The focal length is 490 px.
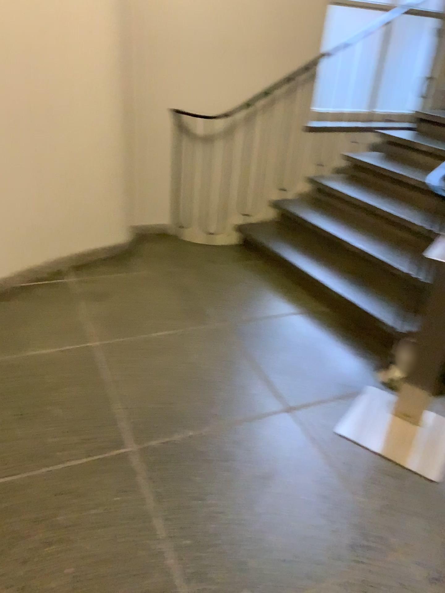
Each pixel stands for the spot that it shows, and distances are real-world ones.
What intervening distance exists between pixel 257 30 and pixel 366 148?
4.30 ft

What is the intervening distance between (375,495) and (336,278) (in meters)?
1.49

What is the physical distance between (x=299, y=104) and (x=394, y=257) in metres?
1.64

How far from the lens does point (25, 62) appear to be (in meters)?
2.49

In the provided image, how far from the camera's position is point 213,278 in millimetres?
3191

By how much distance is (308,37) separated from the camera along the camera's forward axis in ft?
11.9

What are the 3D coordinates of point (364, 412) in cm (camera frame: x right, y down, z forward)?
(61, 53, 211)

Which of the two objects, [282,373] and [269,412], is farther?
[282,373]

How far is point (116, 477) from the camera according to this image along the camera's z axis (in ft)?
5.58

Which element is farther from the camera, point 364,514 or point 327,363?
point 327,363

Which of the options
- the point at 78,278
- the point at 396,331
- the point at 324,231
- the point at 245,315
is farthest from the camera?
the point at 324,231

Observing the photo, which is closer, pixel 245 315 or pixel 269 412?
pixel 269 412

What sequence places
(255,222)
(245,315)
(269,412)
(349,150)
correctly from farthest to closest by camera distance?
(349,150), (255,222), (245,315), (269,412)

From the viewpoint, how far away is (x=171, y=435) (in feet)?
6.26

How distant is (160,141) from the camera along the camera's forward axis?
3.52 metres

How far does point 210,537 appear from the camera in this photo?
5.02 ft

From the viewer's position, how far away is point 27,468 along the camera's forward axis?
67.0 inches

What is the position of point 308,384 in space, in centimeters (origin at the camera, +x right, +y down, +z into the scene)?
(40, 44, 227)

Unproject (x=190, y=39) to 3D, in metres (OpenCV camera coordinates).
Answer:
(-0.21, -1.68, 3.29)

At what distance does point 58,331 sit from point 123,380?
0.53m

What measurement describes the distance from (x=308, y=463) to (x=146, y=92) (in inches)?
103

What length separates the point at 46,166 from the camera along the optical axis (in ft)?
9.11

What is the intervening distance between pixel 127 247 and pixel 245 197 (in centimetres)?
112
